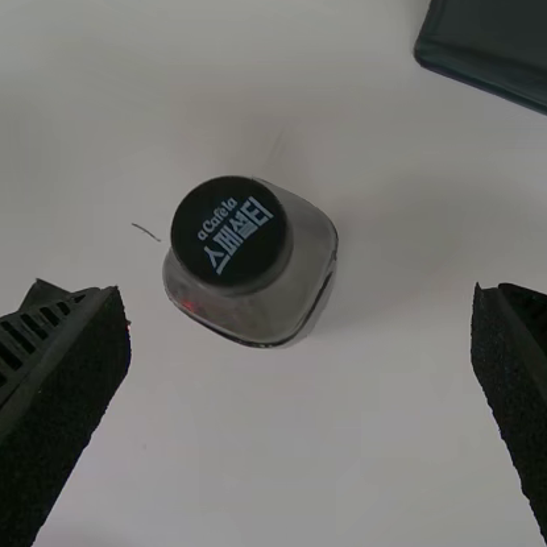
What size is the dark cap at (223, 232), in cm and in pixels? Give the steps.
Physical span ≈ 3.9 cm
Opposite edges: (172, 232), (289, 232)
Span in pixels = 289 - 172 = 117 px
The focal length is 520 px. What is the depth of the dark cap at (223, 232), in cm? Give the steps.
Depth = focal length · physical span / span in pixels = 520 · 3.9 / 117 = 17.3 cm
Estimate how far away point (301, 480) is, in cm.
31.0
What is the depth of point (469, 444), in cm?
31.6
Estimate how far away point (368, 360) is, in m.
0.324
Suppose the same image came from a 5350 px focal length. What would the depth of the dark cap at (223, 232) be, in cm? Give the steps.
Depth = focal length · physical span / span in pixels = 5350 · 3.9 / 117 = 178.3 cm
